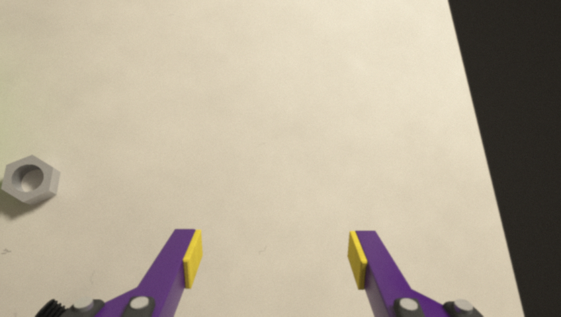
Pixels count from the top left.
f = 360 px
[INFO] more remote of the spot at (391,20) and the spot at (128,193): spot at (391,20)
[INFO] the nut at (19,173) range from camera (inches): 6.6
[INFO] depth reading for the spot at (450,163) (inches): 9.1
[INFO] depth at the spot at (523,1) (inches): 59.2
[INFO] the spot at (550,26) depth estimate (inches): 59.0
[INFO] the spot at (175,123) depth (from camera) (inches): 7.8
[INFO] depth of the spot at (137,158) (inches): 7.4
